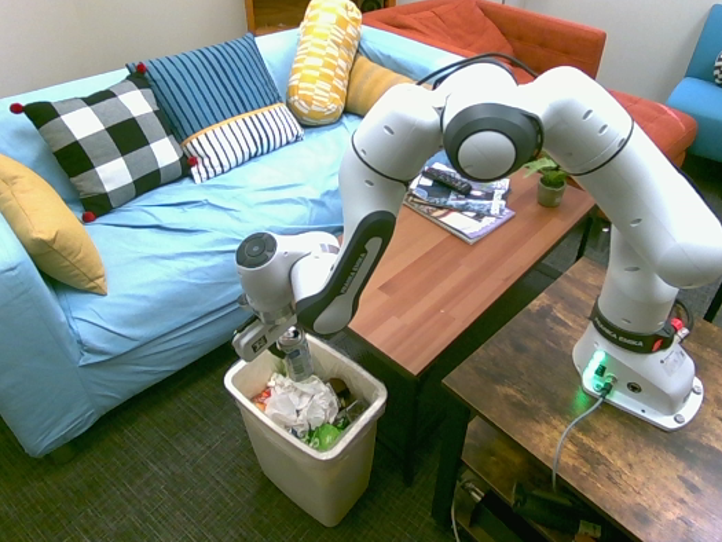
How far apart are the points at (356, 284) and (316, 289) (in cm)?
6.5
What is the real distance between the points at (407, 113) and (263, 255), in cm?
32.5
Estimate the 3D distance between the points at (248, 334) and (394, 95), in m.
0.507
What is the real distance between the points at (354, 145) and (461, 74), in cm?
17.9
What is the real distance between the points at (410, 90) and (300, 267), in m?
0.346
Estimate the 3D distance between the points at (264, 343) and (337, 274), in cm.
28.1
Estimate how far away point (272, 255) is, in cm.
86.2
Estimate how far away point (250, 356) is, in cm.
100.3
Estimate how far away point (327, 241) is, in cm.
92.7
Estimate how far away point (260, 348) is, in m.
1.012
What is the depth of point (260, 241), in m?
0.879
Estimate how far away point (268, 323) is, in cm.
96.8
